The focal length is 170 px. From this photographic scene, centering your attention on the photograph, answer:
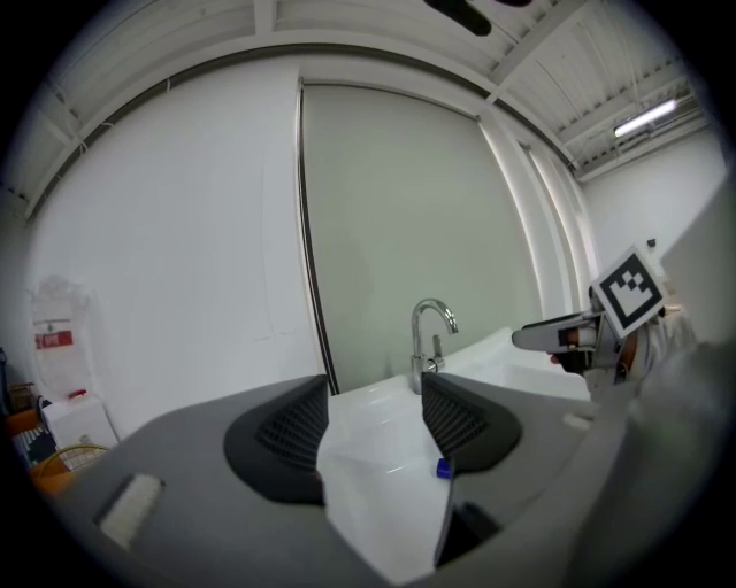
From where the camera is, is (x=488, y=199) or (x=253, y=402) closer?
(x=253, y=402)

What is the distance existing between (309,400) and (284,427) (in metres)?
0.020

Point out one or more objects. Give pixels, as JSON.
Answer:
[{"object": "blue cap", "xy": [443, 469]}]

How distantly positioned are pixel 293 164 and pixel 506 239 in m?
1.189

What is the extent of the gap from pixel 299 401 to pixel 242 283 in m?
0.447

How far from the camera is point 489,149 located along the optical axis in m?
1.027

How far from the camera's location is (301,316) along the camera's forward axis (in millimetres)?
421

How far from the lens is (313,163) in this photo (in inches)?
24.22

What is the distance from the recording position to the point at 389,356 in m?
0.615

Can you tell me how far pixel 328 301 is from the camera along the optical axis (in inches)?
22.88

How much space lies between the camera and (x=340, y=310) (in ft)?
1.933

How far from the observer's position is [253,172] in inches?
16.28

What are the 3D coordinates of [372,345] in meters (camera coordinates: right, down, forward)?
(0.008, 0.188, 0.603)

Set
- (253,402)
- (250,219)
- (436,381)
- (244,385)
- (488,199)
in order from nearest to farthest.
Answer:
(253,402)
(436,381)
(244,385)
(250,219)
(488,199)

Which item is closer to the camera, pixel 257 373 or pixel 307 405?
pixel 307 405

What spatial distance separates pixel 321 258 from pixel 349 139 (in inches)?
24.93

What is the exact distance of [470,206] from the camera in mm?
831

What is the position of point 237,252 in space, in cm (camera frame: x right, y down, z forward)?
(-35.2, -10.8, 39.1)
